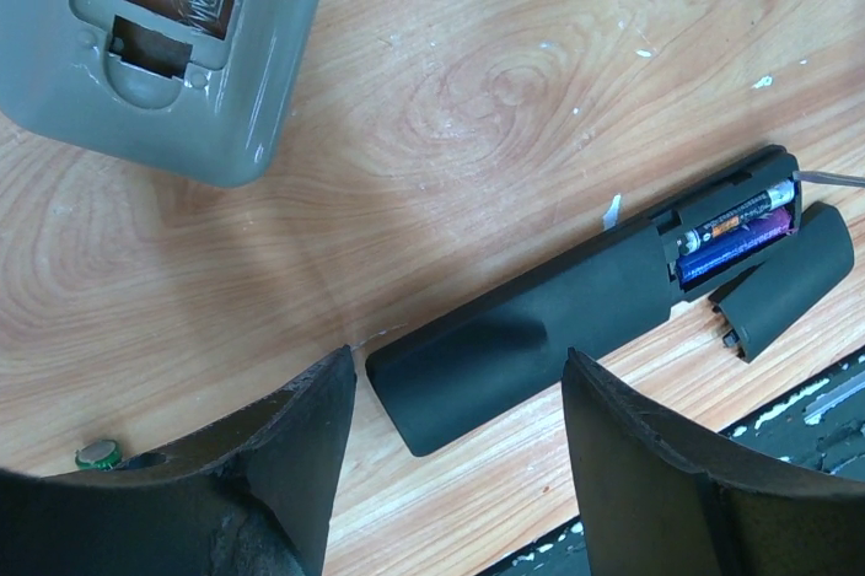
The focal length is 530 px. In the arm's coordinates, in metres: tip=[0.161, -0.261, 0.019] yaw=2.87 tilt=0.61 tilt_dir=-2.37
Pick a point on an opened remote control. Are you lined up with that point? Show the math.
Opened remote control: at (522, 338)
Where the gripper would land, going straight down: (455, 358)
Gap right in the image ≈ 0.021 m
Gap up in the image ≈ 0.004 m
Image right, in the arm's axes = (cos(yaw), sin(yaw)) = (cos(2.87), sin(2.87)) = (-0.963, 0.268)
Image up, in the arm's axes = (-sin(yaw), cos(yaw)) = (-0.268, -0.963)
Move = gap right × image right + gap up × image up = 0.021 × (-0.963, 0.268) + 0.004 × (-0.268, -0.963) = (-0.021, 0.002) m
Target = tip + move = (0.161, -0.261) + (-0.021, 0.002) = (0.140, -0.259) m
Length of the move = √((-0.021)² + 0.002²) = 0.021 m
Lined up (within 0.02 m)? 0.021 ≥ 0.02, so no
